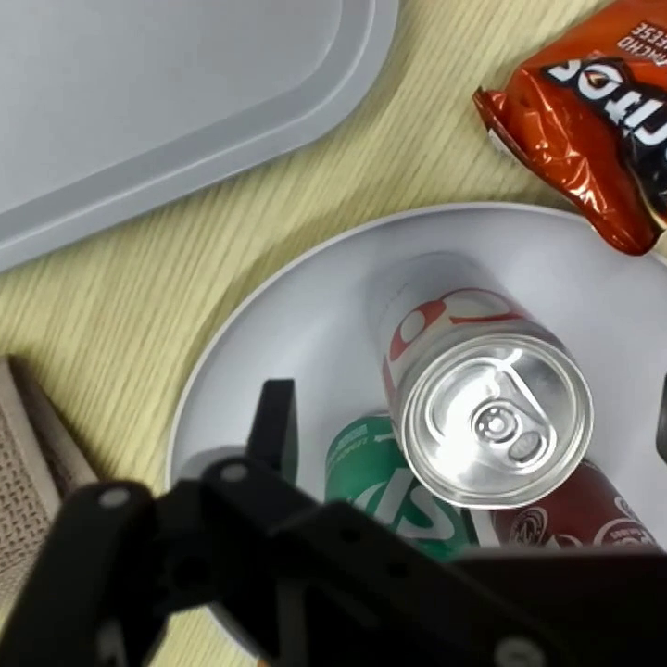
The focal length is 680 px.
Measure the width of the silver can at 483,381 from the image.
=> 2.0 inches.
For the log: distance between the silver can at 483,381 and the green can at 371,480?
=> 3.1 inches.
